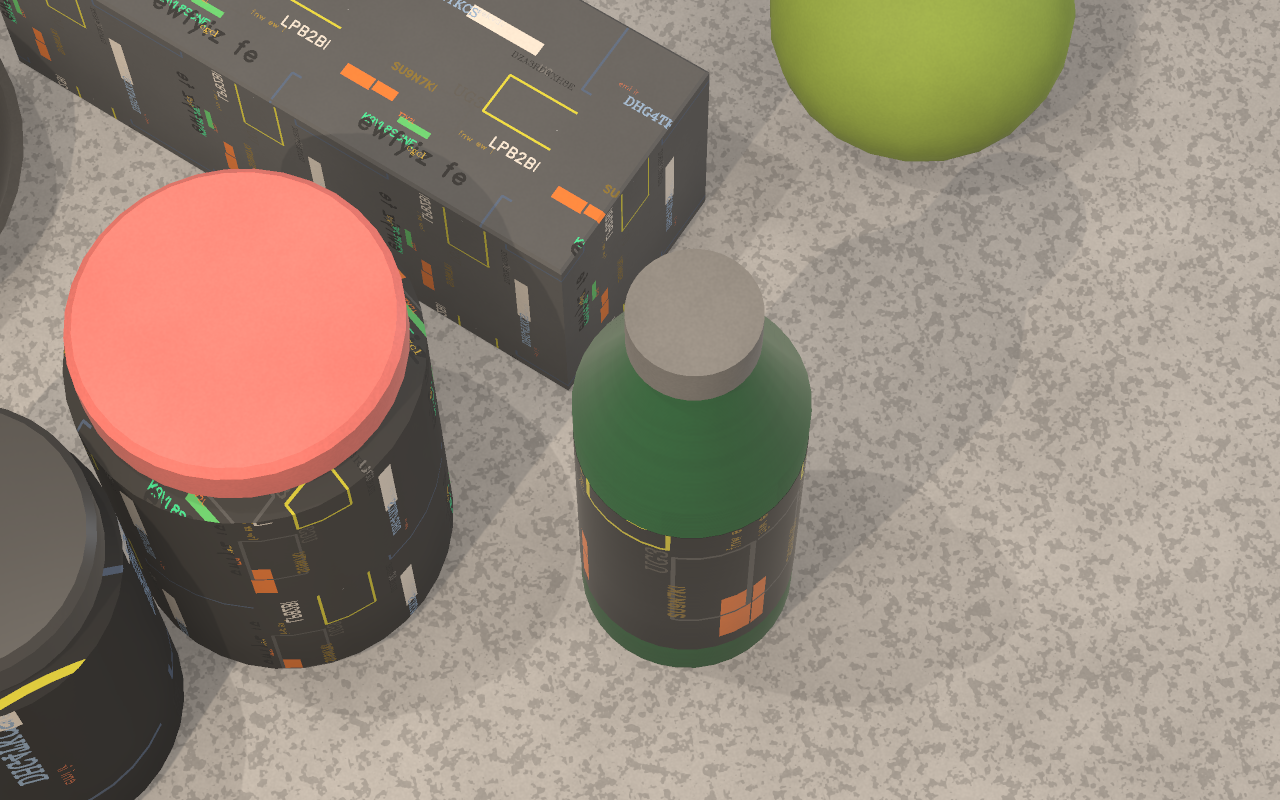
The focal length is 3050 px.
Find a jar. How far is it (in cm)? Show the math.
Pixel: (262, 415)
Endpoints: (85, 448), (434, 390)
Span in the image = √((434 - 85)² + (448 - 390)²) = 354 px
Real span ≈ 8.1 cm
Depth = focal length × real span / span in the image = 3050 × 8.1 / 354 = 69.8 cm
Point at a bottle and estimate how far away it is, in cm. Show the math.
Pixel: (690, 463)
Endpoints: (574, 458), (805, 458)
Span in the image = 805 - 574 = 231 px
Real span ≈ 5.3 cm
Depth = focal length × real span / span in the image = 3050 × 5.3 / 231 = 70.0 cm
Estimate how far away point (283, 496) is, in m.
0.68
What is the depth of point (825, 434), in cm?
81.2
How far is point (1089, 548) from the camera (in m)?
0.80
